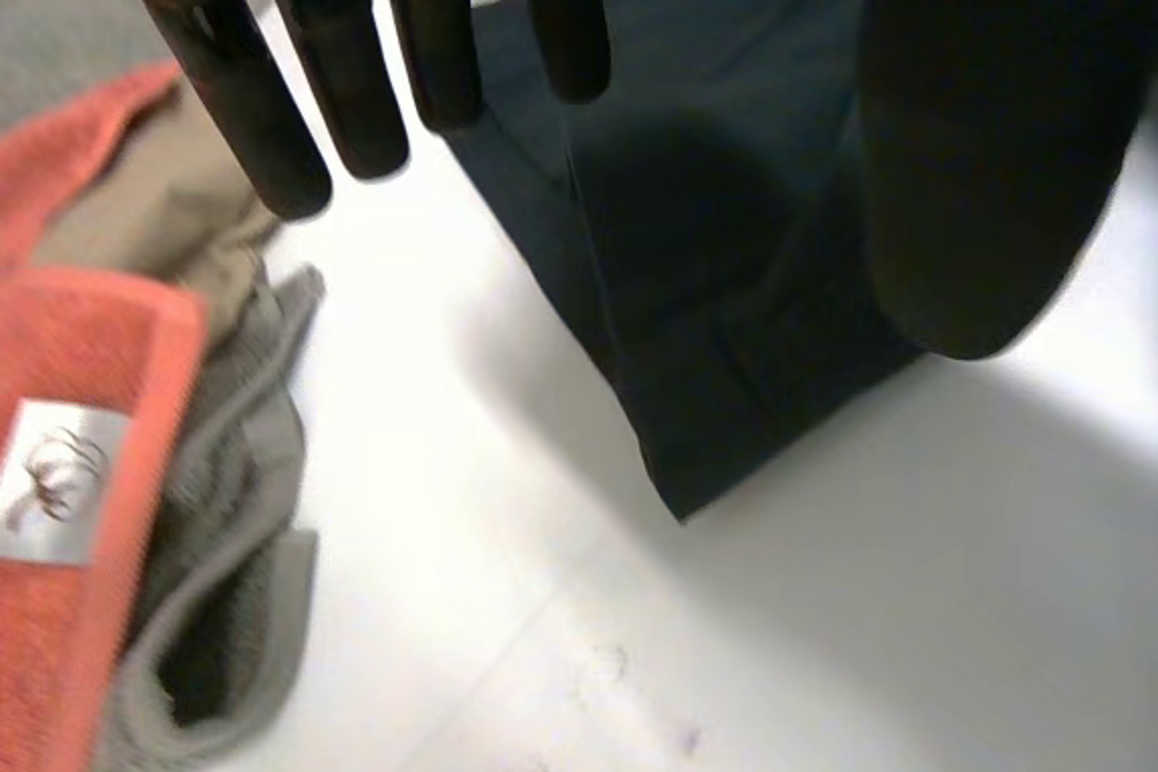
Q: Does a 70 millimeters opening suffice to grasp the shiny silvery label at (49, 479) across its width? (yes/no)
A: Yes.
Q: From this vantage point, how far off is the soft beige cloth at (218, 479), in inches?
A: Somewhere near 11.4 inches.
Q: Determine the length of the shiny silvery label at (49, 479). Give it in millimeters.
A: It comes to about 50 millimeters.
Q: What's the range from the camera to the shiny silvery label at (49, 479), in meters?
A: The depth is 0.256 meters.
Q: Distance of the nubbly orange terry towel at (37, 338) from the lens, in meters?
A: That's 0.280 meters.
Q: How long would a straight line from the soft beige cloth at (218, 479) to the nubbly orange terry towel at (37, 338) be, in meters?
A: It's about 0.081 meters.
